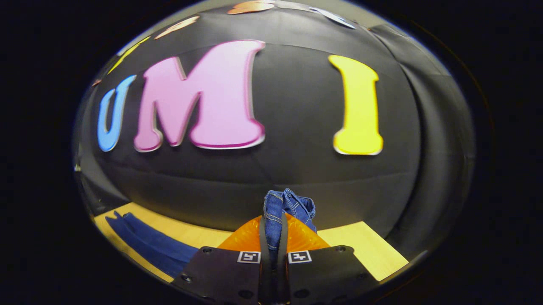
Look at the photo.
camera to pixel column 194, row 139 distance pls 328mm.
camera to pixel column 162, row 209 distance pls 433mm.
camera to pixel column 191, row 214 distance pls 444mm.
camera to pixel column 266, row 151 distance pls 343mm.
